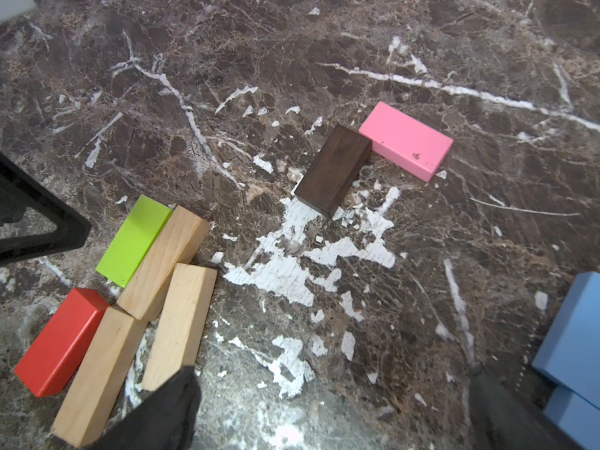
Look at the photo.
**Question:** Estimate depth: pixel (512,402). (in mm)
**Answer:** Approximately 68 mm.

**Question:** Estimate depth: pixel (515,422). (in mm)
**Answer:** Approximately 66 mm.

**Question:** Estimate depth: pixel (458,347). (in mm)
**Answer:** Approximately 157 mm.

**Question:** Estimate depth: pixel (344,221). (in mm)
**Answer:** Approximately 196 mm.

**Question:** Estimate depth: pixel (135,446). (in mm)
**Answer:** Approximately 71 mm.

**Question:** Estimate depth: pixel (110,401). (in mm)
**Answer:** Approximately 199 mm.

